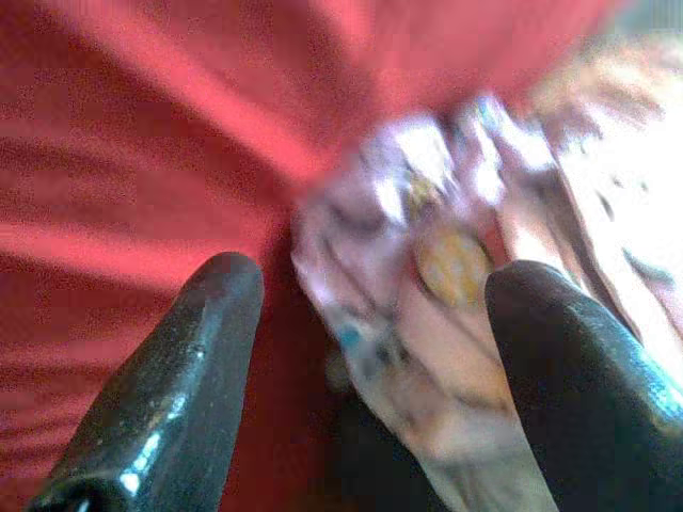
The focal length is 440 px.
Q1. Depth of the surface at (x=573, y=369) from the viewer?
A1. around 68 millimetres

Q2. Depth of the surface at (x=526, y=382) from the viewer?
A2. around 83 millimetres

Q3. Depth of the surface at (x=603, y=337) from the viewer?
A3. around 66 millimetres

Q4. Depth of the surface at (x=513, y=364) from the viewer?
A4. around 89 millimetres

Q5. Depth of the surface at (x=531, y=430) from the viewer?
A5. around 80 millimetres

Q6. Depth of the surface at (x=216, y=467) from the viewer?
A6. around 68 millimetres

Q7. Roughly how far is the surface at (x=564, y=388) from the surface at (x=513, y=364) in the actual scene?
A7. around 19 millimetres

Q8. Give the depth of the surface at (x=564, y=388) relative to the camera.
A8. around 70 millimetres

